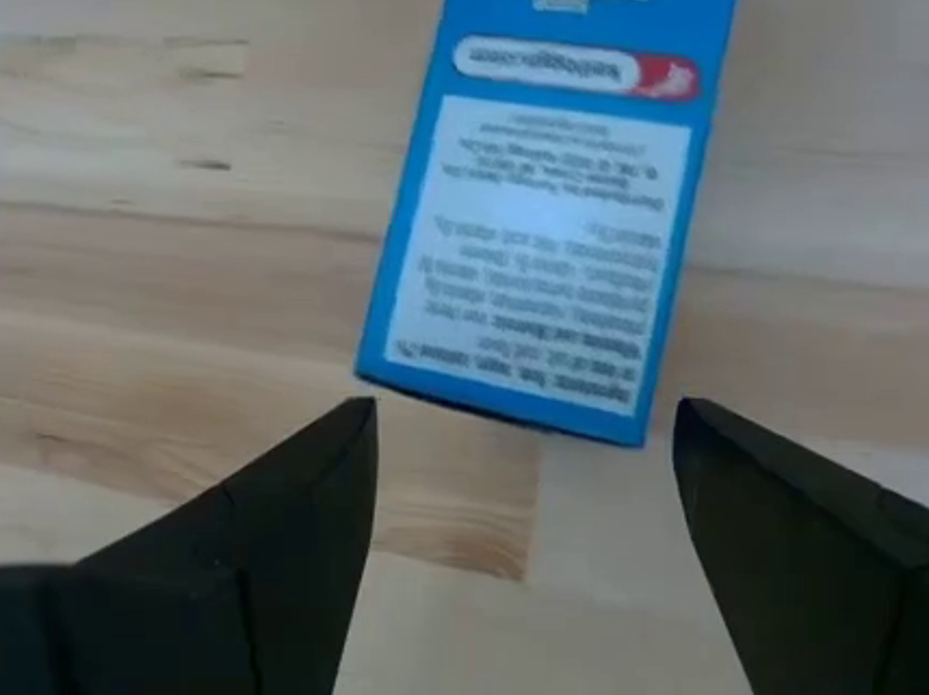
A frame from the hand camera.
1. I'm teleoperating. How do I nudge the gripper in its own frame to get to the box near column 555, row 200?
0.1 inches to the right, 1.4 inches up and 0.2 inches forward
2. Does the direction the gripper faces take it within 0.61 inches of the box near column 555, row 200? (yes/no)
no
